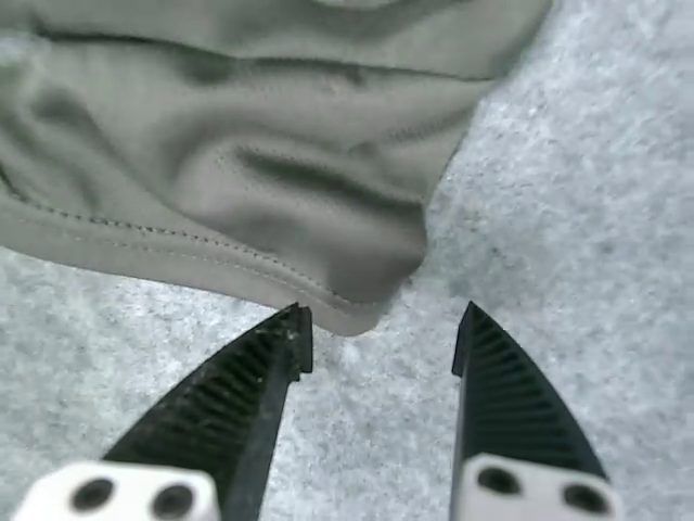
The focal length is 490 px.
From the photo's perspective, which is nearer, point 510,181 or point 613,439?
point 510,181

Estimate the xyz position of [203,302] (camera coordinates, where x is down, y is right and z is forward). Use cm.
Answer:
(1.5, -4.2, 14.9)

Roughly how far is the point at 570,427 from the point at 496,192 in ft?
0.202

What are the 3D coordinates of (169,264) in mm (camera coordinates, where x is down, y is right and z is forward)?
(3, -49, 140)

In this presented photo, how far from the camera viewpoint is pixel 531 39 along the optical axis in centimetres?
11.0

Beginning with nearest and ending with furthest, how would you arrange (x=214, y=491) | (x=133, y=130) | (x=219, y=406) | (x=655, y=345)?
(x=214, y=491)
(x=219, y=406)
(x=133, y=130)
(x=655, y=345)

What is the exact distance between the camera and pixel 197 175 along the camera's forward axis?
0.123 m

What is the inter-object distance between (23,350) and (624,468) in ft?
0.680

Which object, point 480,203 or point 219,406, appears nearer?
point 219,406

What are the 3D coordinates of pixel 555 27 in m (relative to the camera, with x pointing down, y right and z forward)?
(-0.050, 0.048, 0.110)

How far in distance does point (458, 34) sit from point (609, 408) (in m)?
0.127

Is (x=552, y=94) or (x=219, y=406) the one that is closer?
(x=219, y=406)

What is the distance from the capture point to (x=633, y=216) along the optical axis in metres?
0.130

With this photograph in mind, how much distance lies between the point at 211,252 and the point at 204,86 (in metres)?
0.046

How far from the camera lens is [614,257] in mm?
136

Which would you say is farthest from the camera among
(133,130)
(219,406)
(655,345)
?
(655,345)

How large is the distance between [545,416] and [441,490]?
0.347 feet

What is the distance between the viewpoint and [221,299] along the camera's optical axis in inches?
5.84

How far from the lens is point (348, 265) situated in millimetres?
135

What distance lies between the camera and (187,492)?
0.074 metres

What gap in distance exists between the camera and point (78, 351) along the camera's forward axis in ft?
0.527

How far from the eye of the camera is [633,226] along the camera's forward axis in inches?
5.16

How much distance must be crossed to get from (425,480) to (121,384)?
0.112m
